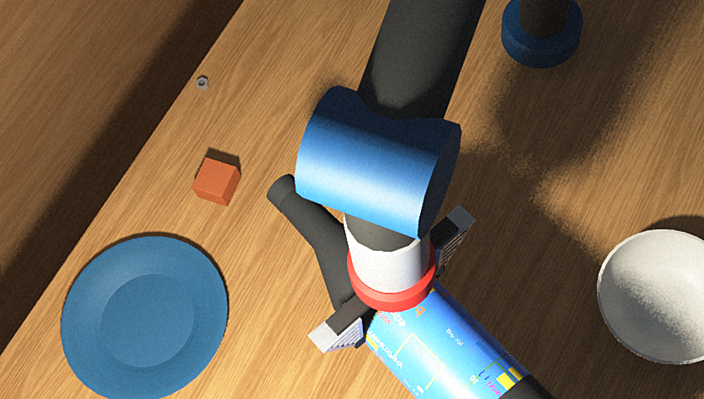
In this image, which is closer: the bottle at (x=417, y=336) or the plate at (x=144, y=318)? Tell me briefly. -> The bottle sits closer.
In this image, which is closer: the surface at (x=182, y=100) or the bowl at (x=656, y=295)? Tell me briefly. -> The bowl at (x=656, y=295) sits closer.
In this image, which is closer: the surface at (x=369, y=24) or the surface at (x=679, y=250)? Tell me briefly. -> The surface at (x=679, y=250) sits closer.
